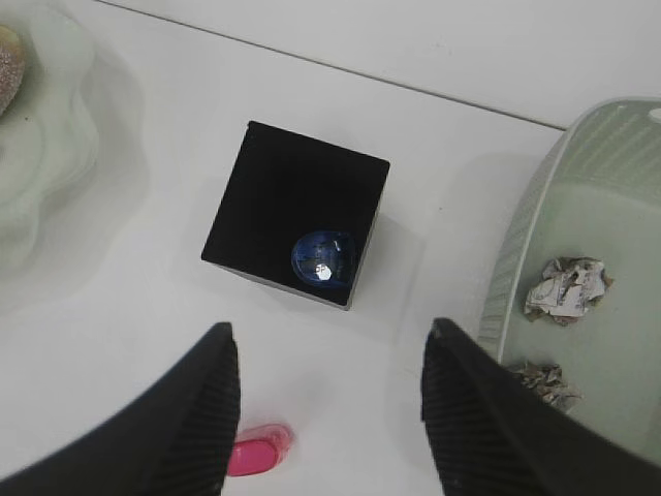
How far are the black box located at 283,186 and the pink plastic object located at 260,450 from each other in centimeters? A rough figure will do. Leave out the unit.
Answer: 15
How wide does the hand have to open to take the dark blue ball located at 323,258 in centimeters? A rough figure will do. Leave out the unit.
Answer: 3
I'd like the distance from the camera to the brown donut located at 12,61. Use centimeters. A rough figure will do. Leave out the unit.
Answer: 34
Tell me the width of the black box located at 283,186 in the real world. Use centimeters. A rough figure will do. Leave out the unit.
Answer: 7
